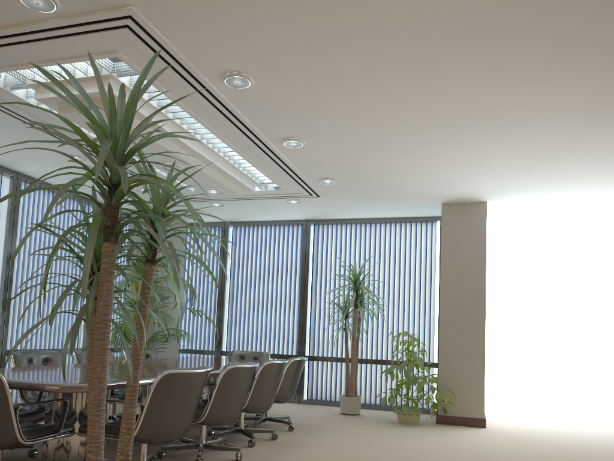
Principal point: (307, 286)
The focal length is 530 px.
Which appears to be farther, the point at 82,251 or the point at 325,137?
the point at 325,137

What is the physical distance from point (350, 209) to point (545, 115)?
12.7 feet

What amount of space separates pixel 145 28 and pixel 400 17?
5.24ft

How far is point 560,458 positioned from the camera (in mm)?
5288

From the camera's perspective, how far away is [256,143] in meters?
5.35

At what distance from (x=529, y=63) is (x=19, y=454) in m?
5.08

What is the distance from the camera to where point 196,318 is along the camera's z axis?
9.49 m

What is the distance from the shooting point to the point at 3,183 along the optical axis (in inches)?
265

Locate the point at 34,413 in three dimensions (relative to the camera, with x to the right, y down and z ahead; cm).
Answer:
(-228, 106, 443)

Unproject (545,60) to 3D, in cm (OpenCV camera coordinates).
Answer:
(161, -153, 357)

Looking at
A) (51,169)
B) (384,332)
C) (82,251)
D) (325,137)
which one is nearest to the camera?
(82,251)

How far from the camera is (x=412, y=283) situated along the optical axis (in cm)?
838

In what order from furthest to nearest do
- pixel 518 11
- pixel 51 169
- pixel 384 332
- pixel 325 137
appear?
pixel 384 332 > pixel 51 169 > pixel 325 137 > pixel 518 11

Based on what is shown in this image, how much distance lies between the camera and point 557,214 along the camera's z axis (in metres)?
7.80

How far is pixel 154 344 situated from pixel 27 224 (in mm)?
2434

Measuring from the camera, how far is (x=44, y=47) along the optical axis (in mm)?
3648

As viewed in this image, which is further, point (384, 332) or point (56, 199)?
point (384, 332)

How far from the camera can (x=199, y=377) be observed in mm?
3877

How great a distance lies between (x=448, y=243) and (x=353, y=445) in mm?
3243

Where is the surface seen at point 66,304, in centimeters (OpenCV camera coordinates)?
(-352, 26, 775)

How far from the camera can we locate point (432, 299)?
27.2 ft

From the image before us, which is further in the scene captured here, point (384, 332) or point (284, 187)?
point (384, 332)

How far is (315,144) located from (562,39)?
2.52 m
